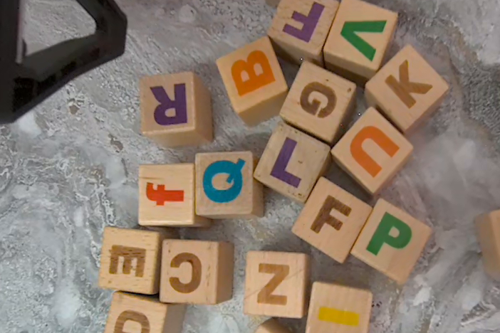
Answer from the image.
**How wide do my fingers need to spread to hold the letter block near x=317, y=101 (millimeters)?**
32 millimeters

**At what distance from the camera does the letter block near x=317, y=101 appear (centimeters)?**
24.0 centimeters

